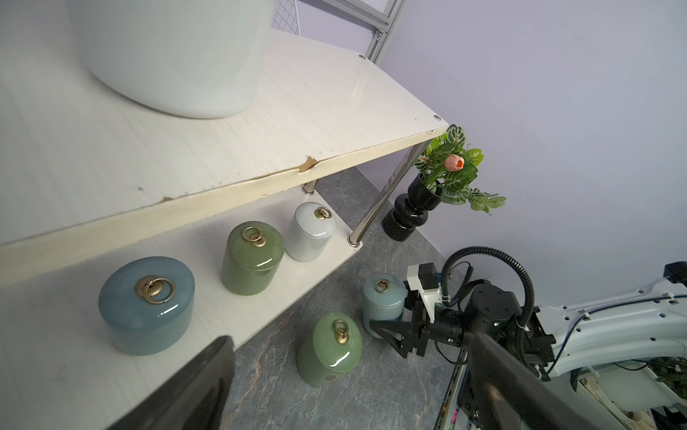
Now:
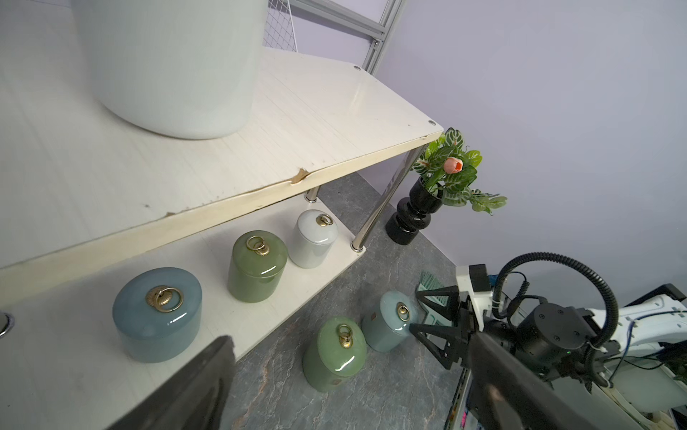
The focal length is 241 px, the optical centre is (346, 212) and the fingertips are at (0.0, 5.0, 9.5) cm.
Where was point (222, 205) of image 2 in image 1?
[225, 192]
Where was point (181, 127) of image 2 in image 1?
[180, 105]
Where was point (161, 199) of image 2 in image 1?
[157, 182]
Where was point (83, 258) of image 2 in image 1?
[66, 245]
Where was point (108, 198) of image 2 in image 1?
[95, 178]
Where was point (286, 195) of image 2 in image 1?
[292, 184]
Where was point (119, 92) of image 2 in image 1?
[111, 61]
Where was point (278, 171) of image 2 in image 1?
[285, 158]
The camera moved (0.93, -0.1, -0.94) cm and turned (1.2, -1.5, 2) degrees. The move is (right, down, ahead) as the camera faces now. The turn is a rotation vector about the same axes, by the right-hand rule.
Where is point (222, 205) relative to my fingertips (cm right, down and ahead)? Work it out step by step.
In image 1: (225, 192)
Lens distortion: small
Without the rotation = (225, 192) rotated by (-1.2, 1.5, -2) degrees = (232, 201)
Disparity in x = 232 − 222 = 10 px
Pixels from centre = 232 − 346 = -114 px
Depth = (focal length × move right − pixels from centre × move ahead) / disparity = (241 × 0.93 − (-114) × (-0.94)) / 10 = (224.13 − 107.16) / 10 = 116.97 / 10 = 11.7 cm
Right of the camera = (x − centre x) × depth / focal length = (222 − 346) × 11.7 / 241 = -6.0 cm
Down from the camera = (y − centre y) × depth / focal length = (205 − 212) × 11.7 / 241 = -0.3 cm
Offset = (right, down, depth) − fingertips = (-6.0, -0.3, 11.7) − (0.0, 5.0, 9.5) = (-6.0, -5.3, 2.2) cm
Would the fingertips close on that exact spot? no
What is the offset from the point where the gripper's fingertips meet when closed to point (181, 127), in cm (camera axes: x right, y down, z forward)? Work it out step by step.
In image 1: (180, 105)
Lens distortion: small, but non-square pixels can throw off triangulation
Estimated depth ≈ 11.9 cm
Right of the camera ≈ -8.2 cm
Down from the camera ≈ -3.9 cm
Offset = (right, down, depth) − fingertips = (-8.2, -3.9, 11.9) − (0.0, 5.0, 9.5) = (-8.2, -8.9, 2.4) cm
Would the fingertips close on that exact spot? no
